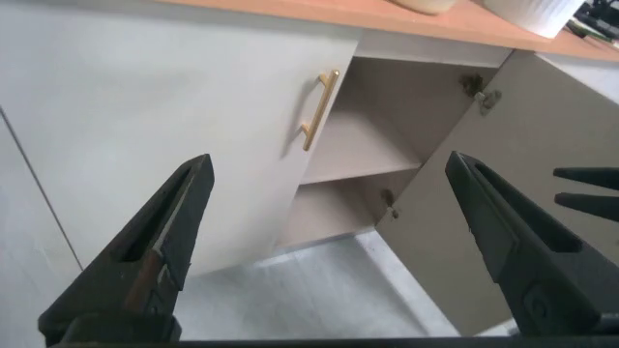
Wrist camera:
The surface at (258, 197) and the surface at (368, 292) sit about 587 millimeters from each other.
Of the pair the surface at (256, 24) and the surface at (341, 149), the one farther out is the surface at (341, 149).
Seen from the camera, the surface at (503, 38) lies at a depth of 511 millimeters.
